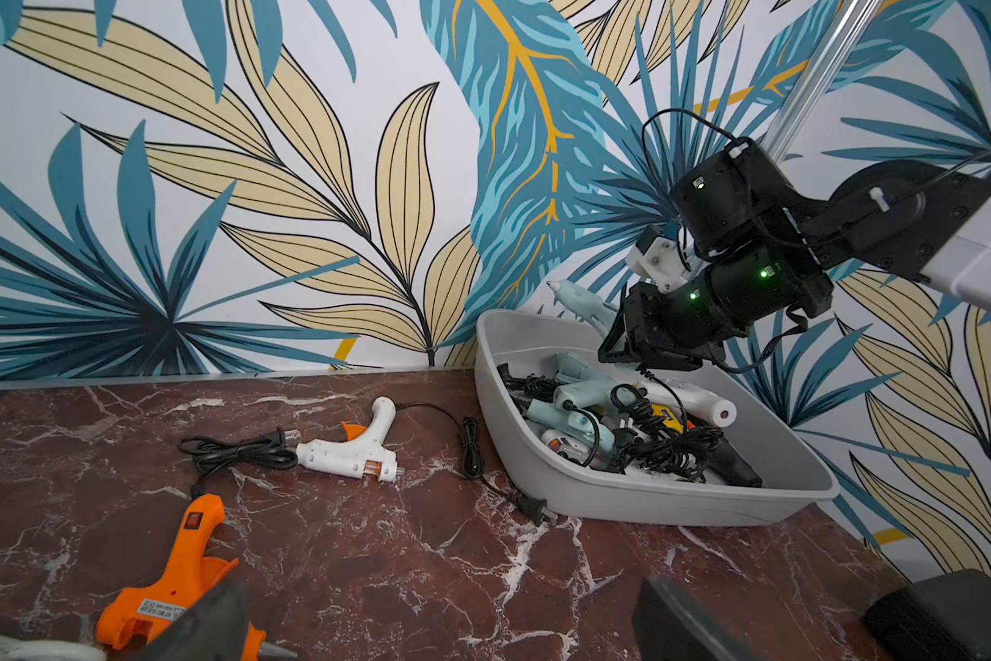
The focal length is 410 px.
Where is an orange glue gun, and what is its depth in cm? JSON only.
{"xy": [145, 609], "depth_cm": 27.4}
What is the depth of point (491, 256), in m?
0.612
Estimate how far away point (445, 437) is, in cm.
52.4
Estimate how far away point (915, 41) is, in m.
0.572
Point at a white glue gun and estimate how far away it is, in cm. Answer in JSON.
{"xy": [357, 459], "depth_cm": 42.5}
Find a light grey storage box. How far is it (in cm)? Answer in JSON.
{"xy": [524, 339], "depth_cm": 67.9}
